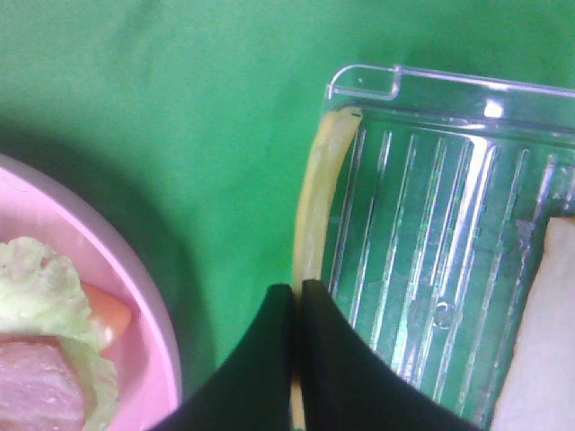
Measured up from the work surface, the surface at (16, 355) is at 3 cm.
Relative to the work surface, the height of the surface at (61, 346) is 3 cm.
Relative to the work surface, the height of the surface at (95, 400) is 3 cm.
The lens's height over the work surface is 19 cm.
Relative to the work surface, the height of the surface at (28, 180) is 3 cm.
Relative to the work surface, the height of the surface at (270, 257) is 0 cm.
